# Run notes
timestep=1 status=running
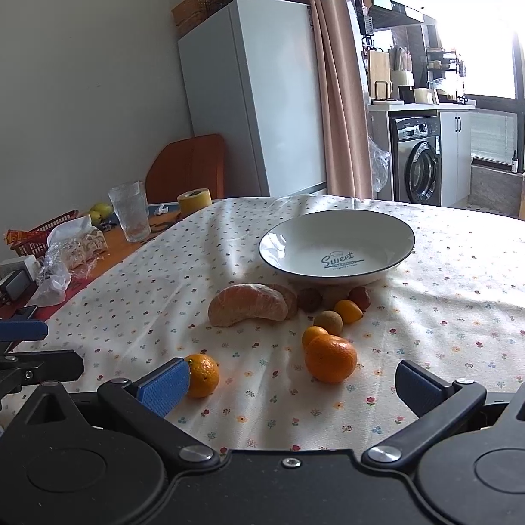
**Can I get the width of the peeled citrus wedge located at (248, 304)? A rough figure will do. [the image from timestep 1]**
About 39 millimetres

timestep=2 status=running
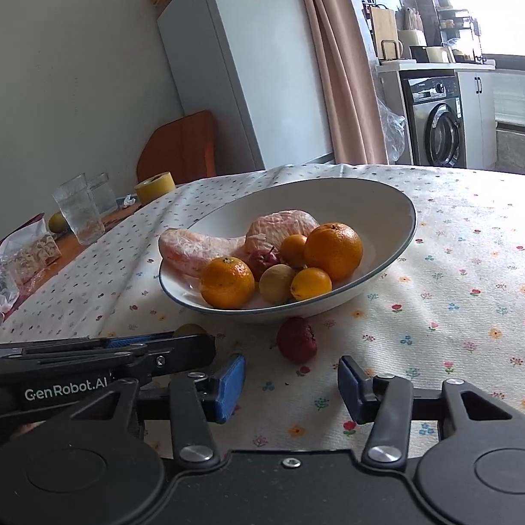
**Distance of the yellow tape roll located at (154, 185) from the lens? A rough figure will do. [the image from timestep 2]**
About 561 millimetres

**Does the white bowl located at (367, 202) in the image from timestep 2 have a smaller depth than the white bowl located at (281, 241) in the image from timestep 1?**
Yes

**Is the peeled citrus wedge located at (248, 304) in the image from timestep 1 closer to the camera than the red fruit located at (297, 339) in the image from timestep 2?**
No

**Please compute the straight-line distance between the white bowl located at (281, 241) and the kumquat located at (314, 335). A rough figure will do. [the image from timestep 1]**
About 208 millimetres

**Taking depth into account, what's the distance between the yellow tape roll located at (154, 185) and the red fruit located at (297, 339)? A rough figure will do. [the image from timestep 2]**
About 519 millimetres

